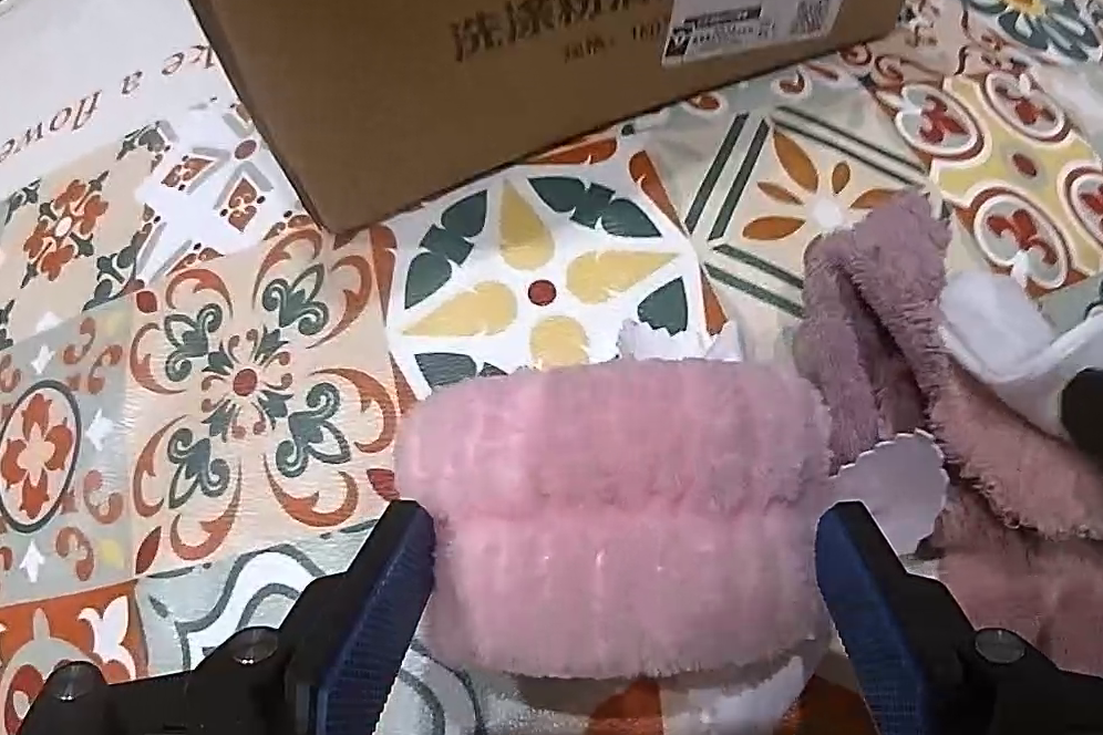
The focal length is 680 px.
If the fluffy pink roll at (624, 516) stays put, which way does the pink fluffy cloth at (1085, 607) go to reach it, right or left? left
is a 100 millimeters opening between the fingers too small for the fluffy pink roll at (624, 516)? no
